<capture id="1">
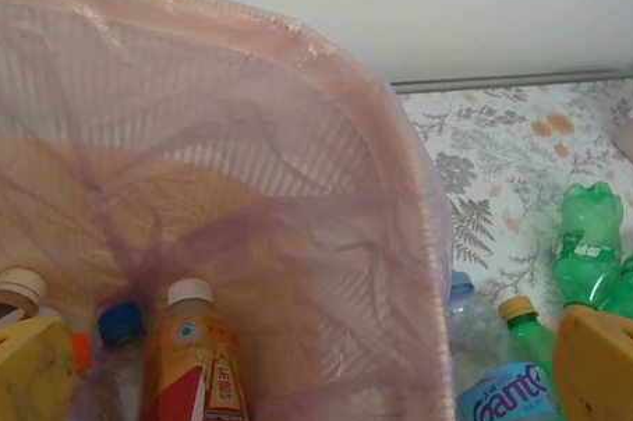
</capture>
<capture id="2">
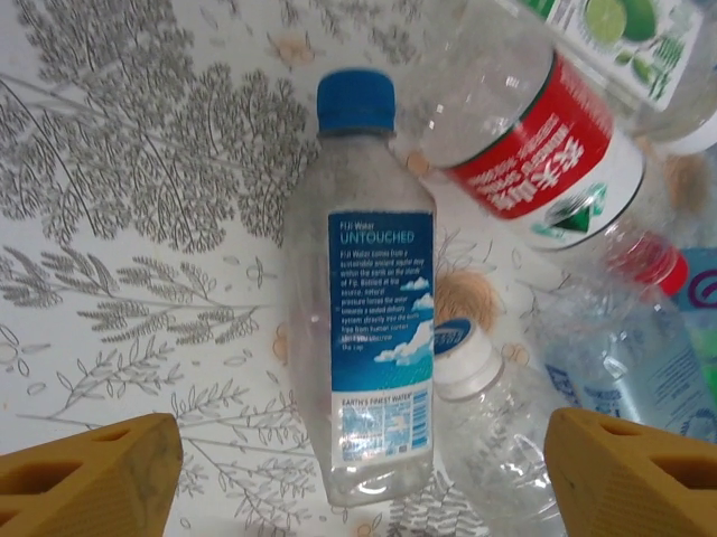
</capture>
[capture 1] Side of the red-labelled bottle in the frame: left.
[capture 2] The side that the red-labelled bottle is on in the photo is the right.
